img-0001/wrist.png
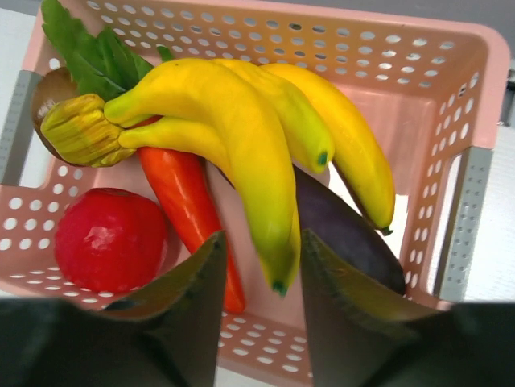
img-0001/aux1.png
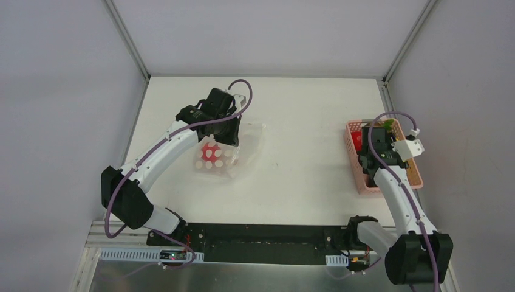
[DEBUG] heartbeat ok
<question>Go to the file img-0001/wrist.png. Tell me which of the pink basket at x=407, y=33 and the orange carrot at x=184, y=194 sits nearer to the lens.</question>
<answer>the pink basket</answer>
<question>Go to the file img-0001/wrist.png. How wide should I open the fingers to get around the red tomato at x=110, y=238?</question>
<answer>roughly 0.073 meters</answer>
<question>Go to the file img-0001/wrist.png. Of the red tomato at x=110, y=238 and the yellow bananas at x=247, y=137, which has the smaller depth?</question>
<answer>the yellow bananas</answer>
